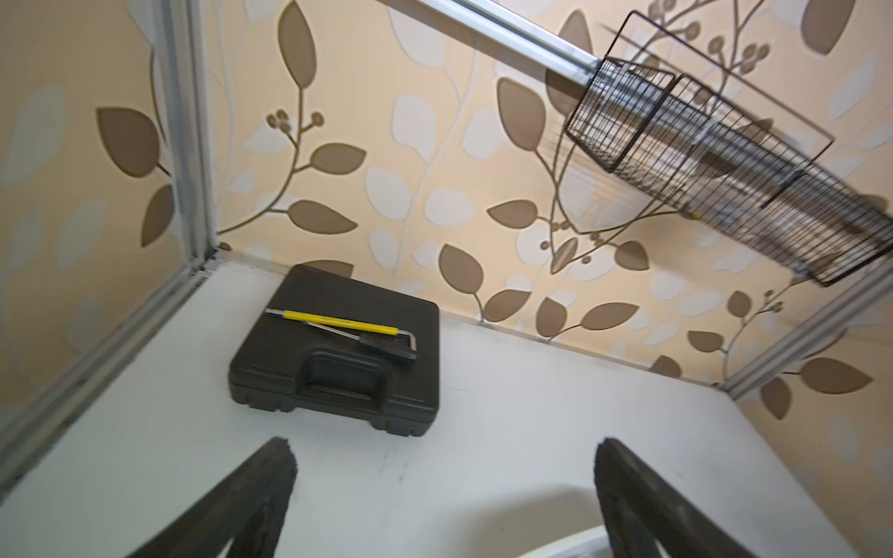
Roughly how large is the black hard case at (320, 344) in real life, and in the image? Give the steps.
True size ≈ 22.5 cm
Endpoints: (250, 331), (439, 366)
Apparent size = √((439 - 250)² + (366 - 331)²) = 192 px
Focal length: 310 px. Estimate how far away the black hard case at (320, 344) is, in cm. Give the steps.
Depth = focal length · true size / apparent size = 310 · 22.5 / 192 = 36.3 cm
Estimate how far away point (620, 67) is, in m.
0.37
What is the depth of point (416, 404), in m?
0.36
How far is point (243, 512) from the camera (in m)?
0.07
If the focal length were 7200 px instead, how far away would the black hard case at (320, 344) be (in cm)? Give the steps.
Depth = focal length · true size / apparent size = 7200 · 22.5 / 192 = 843.8 cm
